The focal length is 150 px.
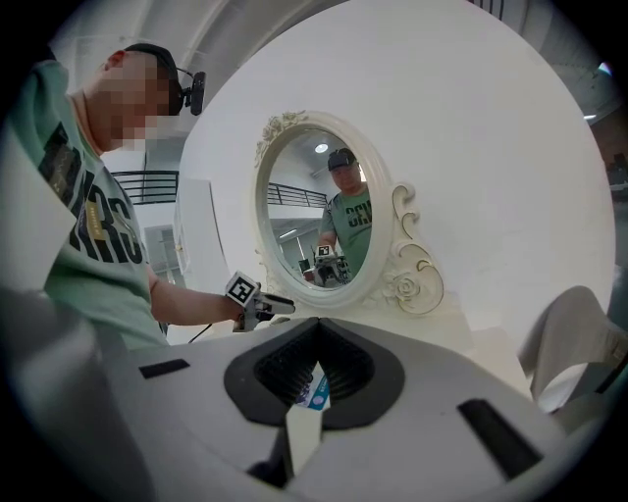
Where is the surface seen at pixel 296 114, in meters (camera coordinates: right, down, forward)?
(-0.064, -0.439, 0.384)

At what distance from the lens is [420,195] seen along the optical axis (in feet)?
0.88

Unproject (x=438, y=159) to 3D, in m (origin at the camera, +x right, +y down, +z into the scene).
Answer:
(0.260, -0.190, 0.234)

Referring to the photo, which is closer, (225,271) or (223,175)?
(223,175)

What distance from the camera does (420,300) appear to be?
0.968 feet

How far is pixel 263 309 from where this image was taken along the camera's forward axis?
0.38 metres

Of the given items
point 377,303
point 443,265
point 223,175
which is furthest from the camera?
point 223,175

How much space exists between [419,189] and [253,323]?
53.0 centimetres

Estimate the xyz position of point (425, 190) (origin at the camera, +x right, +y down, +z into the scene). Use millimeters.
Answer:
(232, -122, 262)

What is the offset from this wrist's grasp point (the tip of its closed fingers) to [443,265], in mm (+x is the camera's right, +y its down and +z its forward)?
(282, -15, 157)

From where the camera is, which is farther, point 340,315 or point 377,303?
point 340,315

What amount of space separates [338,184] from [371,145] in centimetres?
14.8

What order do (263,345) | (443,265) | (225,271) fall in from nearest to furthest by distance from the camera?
1. (263,345)
2. (443,265)
3. (225,271)

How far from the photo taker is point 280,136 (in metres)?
0.46

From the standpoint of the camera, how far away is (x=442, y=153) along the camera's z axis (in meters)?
0.23

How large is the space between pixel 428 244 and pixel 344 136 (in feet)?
1.10

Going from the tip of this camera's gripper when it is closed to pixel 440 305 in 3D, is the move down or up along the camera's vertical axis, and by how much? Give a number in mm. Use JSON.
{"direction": "down", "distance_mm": 80}

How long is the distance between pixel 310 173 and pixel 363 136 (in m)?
0.22

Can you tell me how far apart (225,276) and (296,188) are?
0.89 meters

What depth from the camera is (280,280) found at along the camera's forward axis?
58.6 cm

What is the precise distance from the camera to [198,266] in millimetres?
873

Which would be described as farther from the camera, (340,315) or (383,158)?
(340,315)

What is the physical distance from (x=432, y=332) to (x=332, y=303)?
0.29 m

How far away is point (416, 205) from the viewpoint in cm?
27.8

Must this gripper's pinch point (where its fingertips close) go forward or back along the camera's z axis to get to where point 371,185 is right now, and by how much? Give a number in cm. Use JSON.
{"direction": "forward", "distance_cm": 21.3}

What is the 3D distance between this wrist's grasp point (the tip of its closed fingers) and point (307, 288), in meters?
0.44

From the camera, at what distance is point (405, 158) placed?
0.887ft
